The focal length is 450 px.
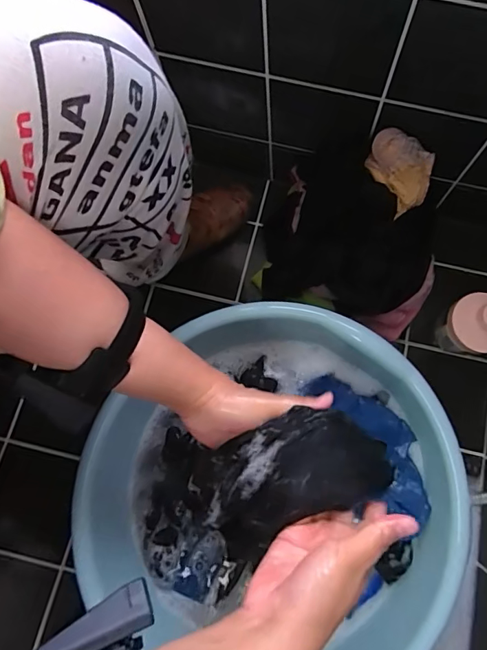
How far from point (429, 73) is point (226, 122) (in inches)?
12.15

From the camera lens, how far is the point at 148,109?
33.2cm

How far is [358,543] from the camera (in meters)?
0.34

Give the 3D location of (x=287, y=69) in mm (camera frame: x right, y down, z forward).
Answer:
(53, -314, 514)

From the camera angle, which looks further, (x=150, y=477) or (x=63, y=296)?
(x=150, y=477)

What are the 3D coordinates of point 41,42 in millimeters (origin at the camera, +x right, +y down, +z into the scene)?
(-128, -181, 280)

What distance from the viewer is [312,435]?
400 millimetres

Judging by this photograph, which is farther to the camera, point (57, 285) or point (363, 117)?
point (363, 117)

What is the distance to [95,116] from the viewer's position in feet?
0.99

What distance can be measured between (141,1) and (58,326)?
0.38m

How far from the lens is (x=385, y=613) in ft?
1.80

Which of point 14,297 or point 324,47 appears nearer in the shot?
point 14,297

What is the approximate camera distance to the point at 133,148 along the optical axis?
343 millimetres

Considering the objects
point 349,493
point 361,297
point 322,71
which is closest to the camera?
point 349,493

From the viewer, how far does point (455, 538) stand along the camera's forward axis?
19.97 inches

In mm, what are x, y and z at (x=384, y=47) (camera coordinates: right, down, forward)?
(152, -300, 439)

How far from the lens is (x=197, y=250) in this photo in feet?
2.45

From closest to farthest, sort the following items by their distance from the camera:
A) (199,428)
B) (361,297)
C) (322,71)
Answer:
1. (199,428)
2. (322,71)
3. (361,297)

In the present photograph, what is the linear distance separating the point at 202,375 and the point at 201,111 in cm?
42.7

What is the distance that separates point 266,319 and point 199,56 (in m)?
0.34

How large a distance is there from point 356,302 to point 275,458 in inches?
12.59

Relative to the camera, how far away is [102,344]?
1.211 feet
